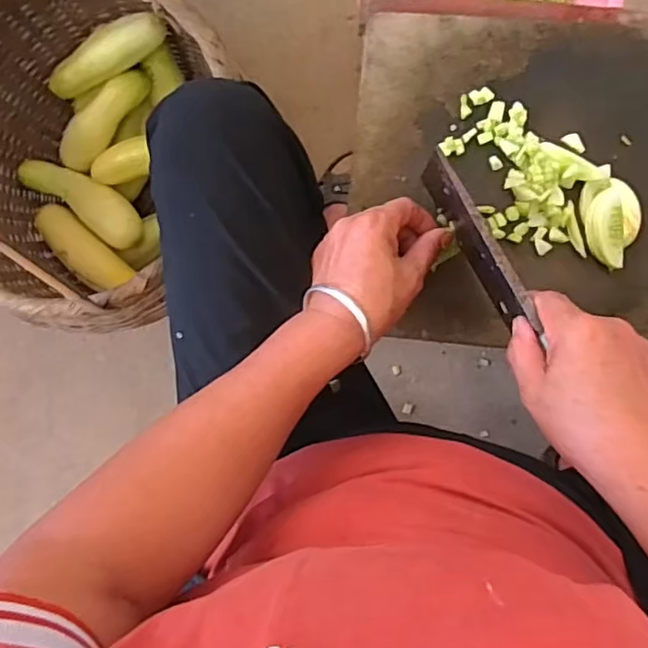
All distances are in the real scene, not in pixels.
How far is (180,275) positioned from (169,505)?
185 mm

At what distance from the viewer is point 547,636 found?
0.748ft

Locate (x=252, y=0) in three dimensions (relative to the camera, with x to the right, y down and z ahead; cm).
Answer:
(-11.3, -50.8, 90.5)

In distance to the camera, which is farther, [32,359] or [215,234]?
[32,359]

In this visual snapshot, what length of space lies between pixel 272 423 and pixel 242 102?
23.4 centimetres

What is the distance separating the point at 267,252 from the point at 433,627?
0.917 feet

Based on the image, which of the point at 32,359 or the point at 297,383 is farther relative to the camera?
the point at 32,359

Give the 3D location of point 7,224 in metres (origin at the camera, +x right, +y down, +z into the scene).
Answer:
(-0.434, -0.137, 0.804)

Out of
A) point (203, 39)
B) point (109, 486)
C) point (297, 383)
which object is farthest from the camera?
point (203, 39)

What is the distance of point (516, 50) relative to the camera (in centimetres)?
49.0

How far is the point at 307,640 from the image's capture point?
212 millimetres

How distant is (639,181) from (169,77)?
0.60 meters

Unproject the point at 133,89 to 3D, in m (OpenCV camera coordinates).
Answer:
(-0.252, -0.311, 0.768)

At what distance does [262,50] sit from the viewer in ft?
2.98

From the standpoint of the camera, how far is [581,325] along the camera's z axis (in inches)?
13.60

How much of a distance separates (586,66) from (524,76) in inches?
1.97

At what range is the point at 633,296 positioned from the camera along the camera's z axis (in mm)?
474

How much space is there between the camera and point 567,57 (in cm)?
48.4

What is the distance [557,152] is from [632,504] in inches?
11.11

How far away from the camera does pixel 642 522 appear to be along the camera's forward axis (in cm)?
31.2

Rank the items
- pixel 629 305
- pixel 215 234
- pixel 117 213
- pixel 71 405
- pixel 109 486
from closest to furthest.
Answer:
pixel 109 486 < pixel 215 234 < pixel 629 305 < pixel 117 213 < pixel 71 405

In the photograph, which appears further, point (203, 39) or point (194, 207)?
point (203, 39)

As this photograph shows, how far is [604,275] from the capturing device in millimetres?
475
